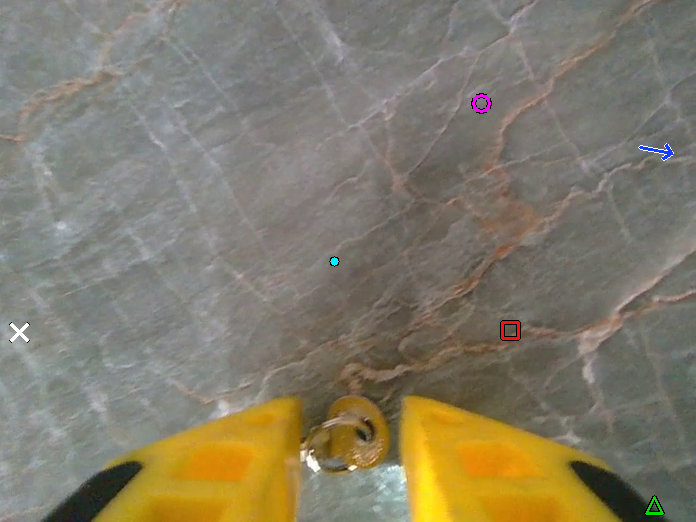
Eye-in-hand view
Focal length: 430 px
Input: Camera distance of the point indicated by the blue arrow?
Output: 75 mm
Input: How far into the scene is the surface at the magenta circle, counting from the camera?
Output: 80 mm
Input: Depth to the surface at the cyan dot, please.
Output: 90 mm
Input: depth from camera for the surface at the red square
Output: 85 mm
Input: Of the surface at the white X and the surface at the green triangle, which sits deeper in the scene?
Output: the surface at the white X
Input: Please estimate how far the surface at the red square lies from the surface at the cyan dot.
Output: 38 mm
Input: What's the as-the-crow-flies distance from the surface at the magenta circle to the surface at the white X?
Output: 126 mm
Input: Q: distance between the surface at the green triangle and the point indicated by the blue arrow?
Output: 69 mm
